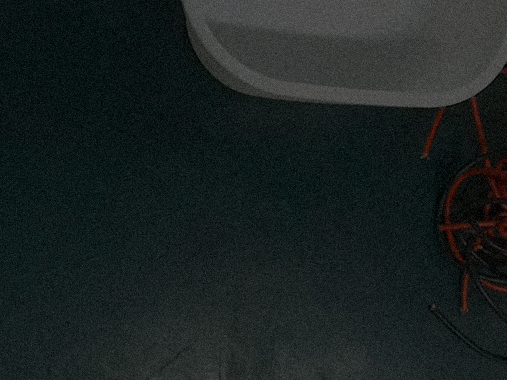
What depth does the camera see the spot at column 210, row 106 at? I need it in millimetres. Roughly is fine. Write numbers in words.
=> two hundred fifty-five millimetres
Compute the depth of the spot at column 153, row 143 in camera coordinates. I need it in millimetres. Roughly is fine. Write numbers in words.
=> two hundred forty-seven millimetres
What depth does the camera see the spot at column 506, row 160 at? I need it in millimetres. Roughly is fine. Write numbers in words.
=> two hundred eighty millimetres
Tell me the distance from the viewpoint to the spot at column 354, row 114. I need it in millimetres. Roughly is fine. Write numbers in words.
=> two hundred seventy-six millimetres
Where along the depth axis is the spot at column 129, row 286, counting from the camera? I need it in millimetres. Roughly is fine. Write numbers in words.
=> two hundred forty-four millimetres
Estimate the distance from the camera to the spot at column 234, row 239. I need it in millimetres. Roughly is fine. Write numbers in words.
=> two hundred fifty-eight millimetres
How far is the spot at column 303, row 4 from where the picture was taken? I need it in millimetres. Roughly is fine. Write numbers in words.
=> two hundred sixty-six millimetres
